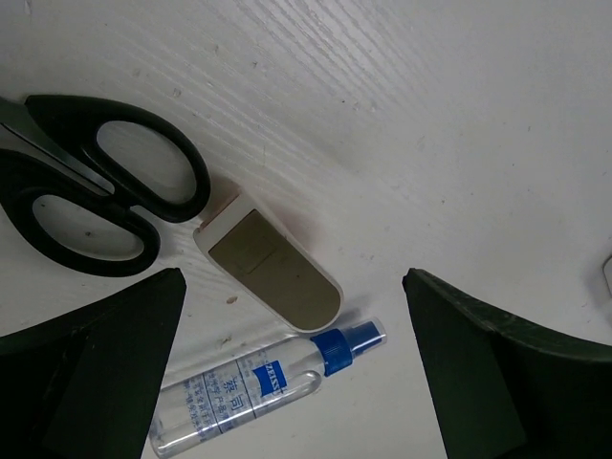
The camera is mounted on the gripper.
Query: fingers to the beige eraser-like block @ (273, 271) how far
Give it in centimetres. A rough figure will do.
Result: approx. 1 centimetre
